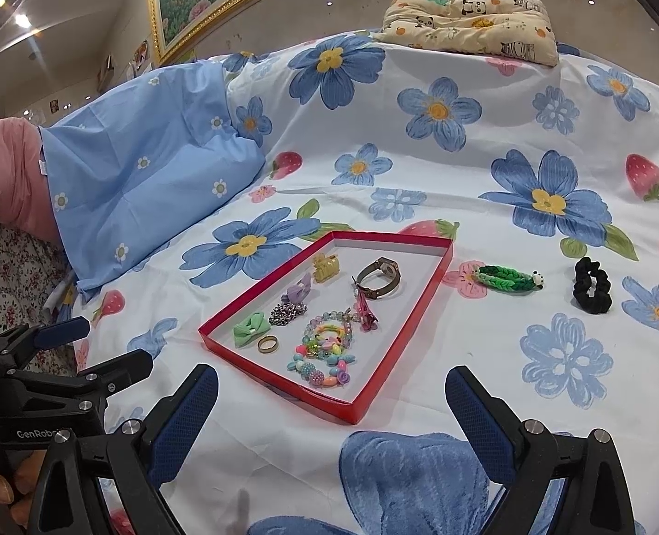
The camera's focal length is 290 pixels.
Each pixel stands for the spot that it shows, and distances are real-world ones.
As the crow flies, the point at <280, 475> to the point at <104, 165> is 867mm.
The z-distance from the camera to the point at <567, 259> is 299mm.
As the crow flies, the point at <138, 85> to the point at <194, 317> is 893mm.
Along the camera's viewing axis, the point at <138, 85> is 659mm out.
